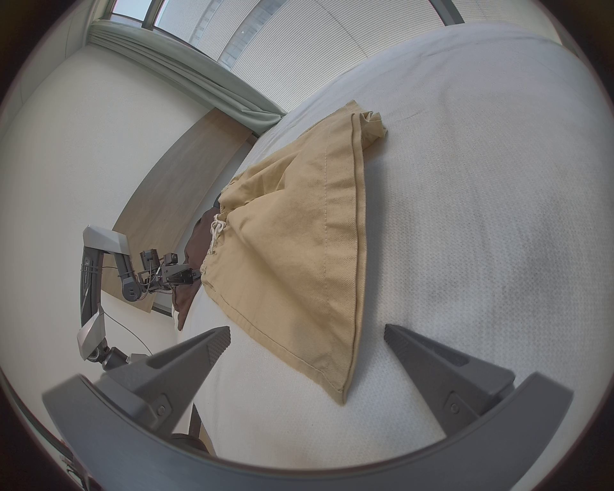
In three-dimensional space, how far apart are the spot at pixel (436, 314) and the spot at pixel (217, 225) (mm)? 462
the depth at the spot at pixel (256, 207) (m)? 0.194
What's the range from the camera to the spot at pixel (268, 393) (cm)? 11.2
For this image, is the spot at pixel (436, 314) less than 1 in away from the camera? no
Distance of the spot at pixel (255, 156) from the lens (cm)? 71.8
